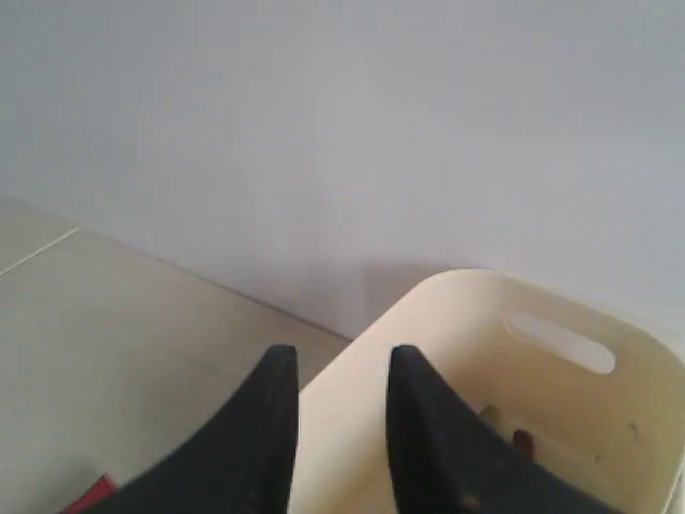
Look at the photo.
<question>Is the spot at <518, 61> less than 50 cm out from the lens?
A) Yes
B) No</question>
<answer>A</answer>
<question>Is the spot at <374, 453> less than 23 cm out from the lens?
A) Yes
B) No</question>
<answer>B</answer>
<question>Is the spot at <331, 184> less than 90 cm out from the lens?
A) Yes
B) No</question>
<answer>A</answer>
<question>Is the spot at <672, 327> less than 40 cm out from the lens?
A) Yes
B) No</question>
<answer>A</answer>
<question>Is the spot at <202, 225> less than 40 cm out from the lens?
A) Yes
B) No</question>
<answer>B</answer>
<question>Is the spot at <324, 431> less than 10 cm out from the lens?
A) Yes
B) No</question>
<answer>B</answer>
